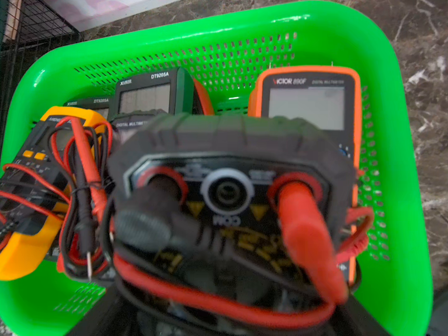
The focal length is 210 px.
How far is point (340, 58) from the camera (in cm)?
19.1
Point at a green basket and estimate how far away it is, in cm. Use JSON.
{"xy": [226, 47], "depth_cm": 20.7}
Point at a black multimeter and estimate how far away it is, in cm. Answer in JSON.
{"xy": [166, 90], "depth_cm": 19.5}
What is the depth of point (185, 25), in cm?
19.7
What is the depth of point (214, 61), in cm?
22.3
